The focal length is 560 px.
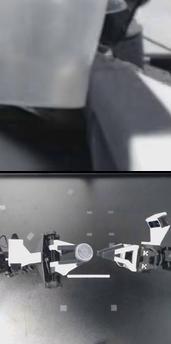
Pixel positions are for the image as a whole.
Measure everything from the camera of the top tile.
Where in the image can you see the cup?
(42, 37)

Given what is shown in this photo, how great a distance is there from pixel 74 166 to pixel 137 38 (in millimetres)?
156

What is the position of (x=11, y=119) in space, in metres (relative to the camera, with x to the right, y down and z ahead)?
(-0.081, 0.037, 0.608)

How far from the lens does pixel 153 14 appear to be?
916 mm

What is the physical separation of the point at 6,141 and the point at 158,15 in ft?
1.439

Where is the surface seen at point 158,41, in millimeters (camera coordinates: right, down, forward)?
(116, -70, 902)

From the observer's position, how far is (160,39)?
35.86 inches

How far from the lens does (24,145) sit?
0.558 meters

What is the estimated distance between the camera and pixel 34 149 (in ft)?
1.804

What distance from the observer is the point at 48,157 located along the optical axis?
1.755 ft

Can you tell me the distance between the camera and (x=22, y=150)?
548 millimetres

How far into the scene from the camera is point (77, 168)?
0.518 metres

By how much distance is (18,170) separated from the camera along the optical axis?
514mm
